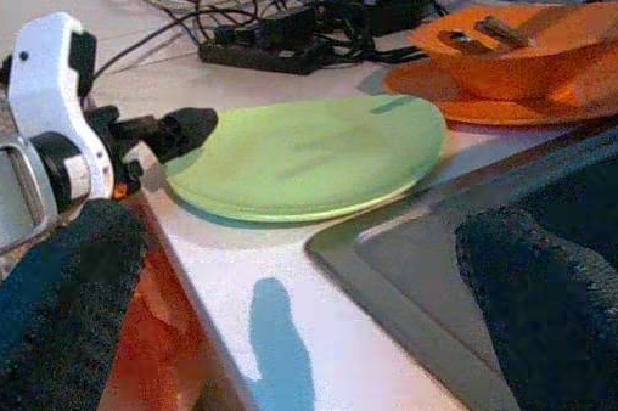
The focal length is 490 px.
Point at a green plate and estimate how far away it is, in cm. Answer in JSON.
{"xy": [319, 159], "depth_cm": 37.7}
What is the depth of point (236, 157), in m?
0.408
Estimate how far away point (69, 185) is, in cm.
26.9
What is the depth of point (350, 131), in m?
0.411
